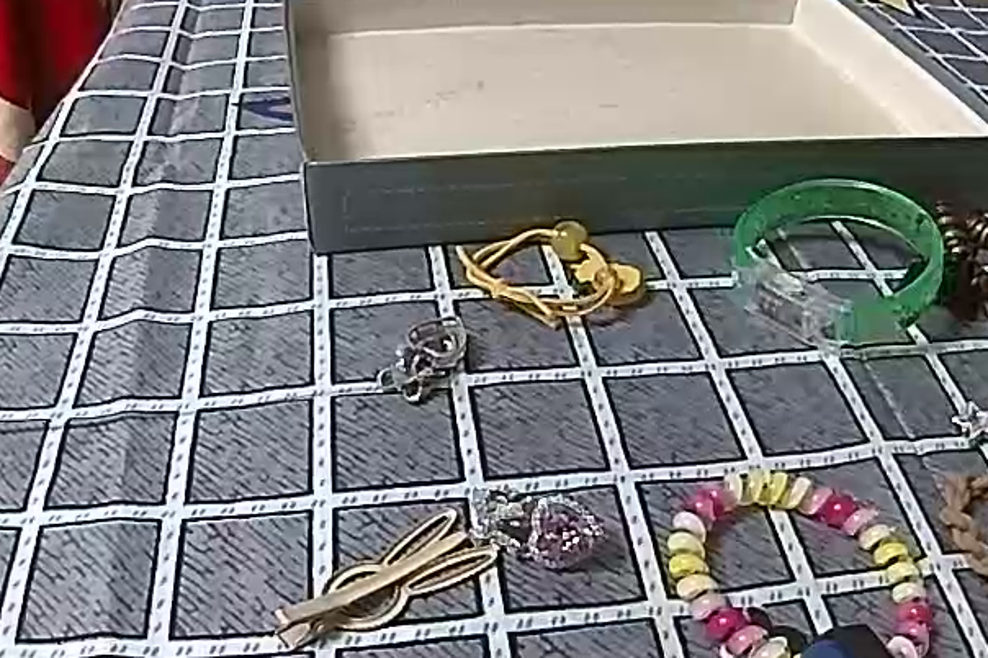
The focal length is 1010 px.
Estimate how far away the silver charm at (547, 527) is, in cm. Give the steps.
Physical size: about 3.3 cm
Opposite edges: (486, 497), (600, 554)
Apparent size = sqrt((600 - 486)^2 + (554 - 497)^2) = 127 px
Distance = focal length * physical size / apparent size = 1010 * 3.3 / 127 = 26.2 cm
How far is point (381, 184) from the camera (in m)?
0.330
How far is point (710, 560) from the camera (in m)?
0.237
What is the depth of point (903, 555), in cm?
22.6
